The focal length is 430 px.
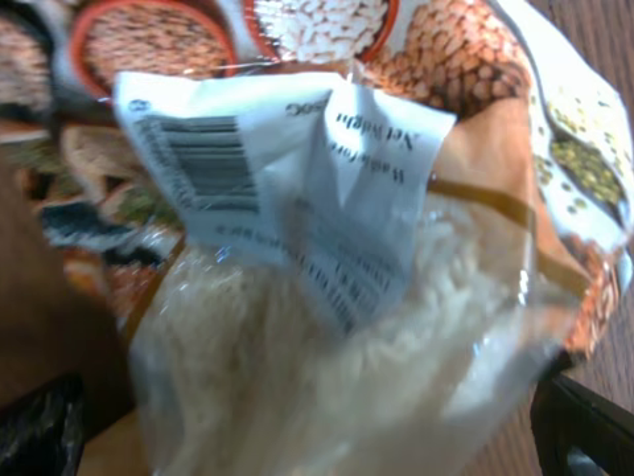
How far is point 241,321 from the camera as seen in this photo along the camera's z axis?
0.081m

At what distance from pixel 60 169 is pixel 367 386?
0.201ft

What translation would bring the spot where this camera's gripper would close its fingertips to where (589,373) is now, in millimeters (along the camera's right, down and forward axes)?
(76, 3, 23)

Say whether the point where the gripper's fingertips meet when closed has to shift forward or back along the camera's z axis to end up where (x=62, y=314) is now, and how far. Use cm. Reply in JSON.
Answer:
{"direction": "forward", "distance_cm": 1.8}

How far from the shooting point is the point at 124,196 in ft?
0.244

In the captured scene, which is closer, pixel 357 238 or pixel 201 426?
pixel 357 238

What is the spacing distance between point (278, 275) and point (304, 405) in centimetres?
2.2

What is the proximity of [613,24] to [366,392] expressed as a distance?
0.086 metres

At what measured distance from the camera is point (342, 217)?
62 millimetres

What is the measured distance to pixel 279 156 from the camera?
64 mm

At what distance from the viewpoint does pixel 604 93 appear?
6.2cm

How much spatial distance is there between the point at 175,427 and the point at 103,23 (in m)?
0.074

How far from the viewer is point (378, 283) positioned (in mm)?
60

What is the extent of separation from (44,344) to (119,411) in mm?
29

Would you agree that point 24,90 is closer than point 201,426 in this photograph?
Yes

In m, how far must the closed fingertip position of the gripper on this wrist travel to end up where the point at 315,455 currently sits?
0.031

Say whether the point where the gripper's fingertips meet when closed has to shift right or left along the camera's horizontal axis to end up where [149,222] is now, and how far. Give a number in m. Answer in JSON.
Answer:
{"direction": "left", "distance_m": 0.030}

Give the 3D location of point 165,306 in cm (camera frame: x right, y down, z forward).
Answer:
(-2.9, 1.3, 8.2)

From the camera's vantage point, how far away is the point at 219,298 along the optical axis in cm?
8.2

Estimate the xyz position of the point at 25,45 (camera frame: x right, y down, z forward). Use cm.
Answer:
(-4.1, -2.7, 6.0)

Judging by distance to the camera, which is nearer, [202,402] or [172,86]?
[172,86]

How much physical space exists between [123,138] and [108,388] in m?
0.087

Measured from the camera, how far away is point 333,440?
2.48 inches

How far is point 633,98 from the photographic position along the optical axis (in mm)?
90

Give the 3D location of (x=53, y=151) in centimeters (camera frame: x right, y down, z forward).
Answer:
(-4.3, -1.4, 6.9)
